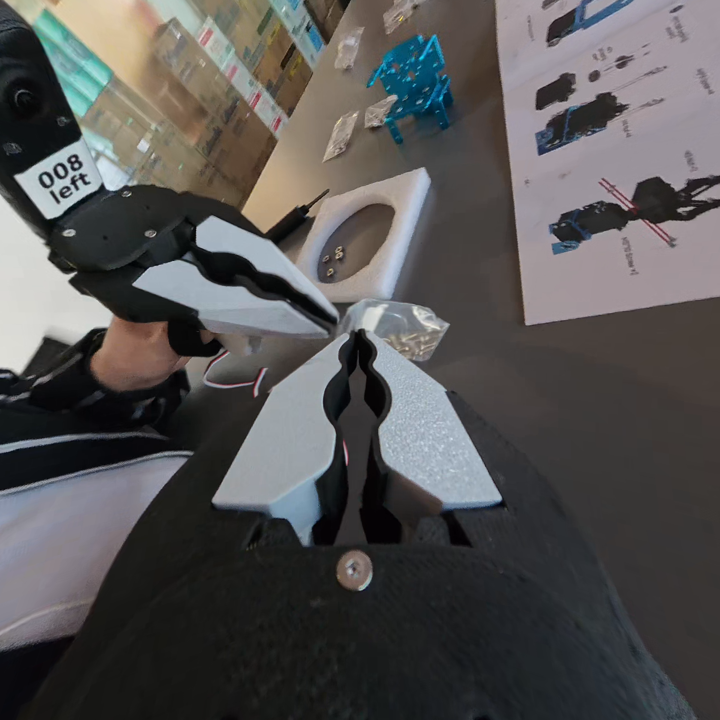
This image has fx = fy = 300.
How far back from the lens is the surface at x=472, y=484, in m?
Roughly 0.068 metres.
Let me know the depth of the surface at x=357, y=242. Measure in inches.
Roughly 10.9 inches.
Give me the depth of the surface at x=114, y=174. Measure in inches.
Roughly 77.5 inches.
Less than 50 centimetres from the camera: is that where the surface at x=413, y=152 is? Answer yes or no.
Yes.
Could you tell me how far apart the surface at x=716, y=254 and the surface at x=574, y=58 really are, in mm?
Roughly 186 millimetres.
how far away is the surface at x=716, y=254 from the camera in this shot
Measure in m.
Roughly 0.128 metres.
